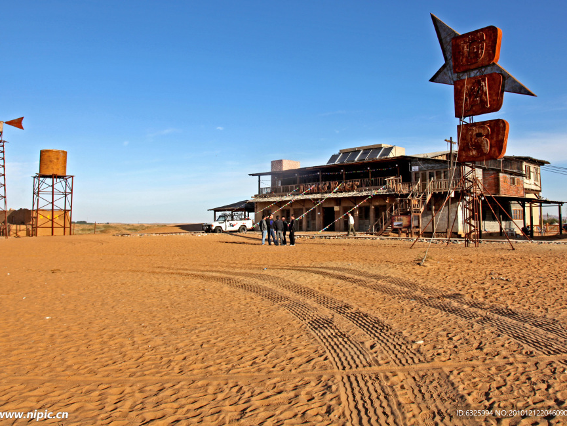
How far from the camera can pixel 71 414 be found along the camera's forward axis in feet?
12.4

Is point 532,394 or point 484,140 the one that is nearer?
point 532,394

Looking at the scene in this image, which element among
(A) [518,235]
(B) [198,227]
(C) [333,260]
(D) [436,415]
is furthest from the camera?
(B) [198,227]

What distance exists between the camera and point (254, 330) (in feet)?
21.7

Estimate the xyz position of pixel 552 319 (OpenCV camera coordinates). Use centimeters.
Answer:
(414, 165, 677)

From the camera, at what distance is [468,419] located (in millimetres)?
3701

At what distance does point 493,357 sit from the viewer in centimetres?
519

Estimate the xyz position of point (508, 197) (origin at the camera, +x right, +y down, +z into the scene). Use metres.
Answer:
(14.87, -1.03, 28.85)

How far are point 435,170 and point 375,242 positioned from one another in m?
10.7

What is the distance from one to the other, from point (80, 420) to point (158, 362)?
1.51m

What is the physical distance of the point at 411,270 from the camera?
1150 cm

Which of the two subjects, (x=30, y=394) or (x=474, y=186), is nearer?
(x=30, y=394)

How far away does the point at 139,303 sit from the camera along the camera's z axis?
28.1ft

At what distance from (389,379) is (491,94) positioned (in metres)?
15.0

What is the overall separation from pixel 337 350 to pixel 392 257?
9.70 meters

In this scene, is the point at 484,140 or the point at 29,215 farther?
the point at 29,215

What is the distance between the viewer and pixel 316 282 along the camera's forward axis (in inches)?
415

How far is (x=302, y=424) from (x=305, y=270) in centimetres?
872

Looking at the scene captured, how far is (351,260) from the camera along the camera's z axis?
14.3 meters

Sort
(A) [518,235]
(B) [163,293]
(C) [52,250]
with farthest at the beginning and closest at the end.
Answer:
(A) [518,235], (C) [52,250], (B) [163,293]

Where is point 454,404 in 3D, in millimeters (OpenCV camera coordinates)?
(1558, 1748, 3963)

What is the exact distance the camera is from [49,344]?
5806 mm

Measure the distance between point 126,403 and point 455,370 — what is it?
3.49m
